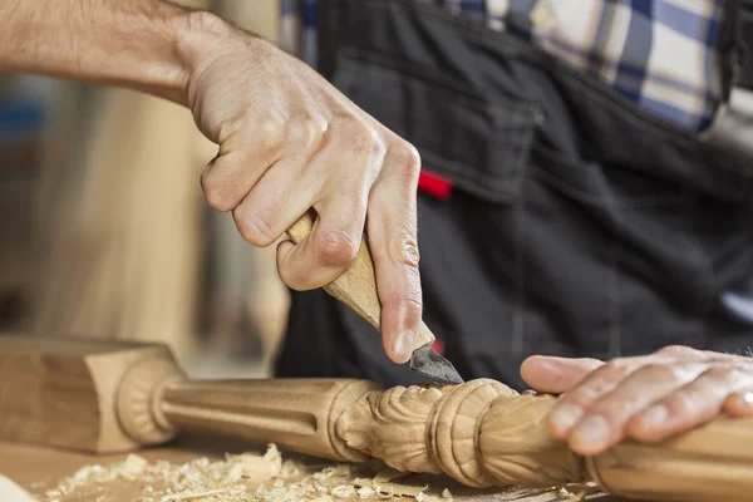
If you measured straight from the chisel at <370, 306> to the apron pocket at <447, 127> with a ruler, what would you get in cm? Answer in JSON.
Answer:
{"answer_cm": 23.0}
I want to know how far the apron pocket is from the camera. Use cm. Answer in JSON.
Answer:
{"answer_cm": 82.8}
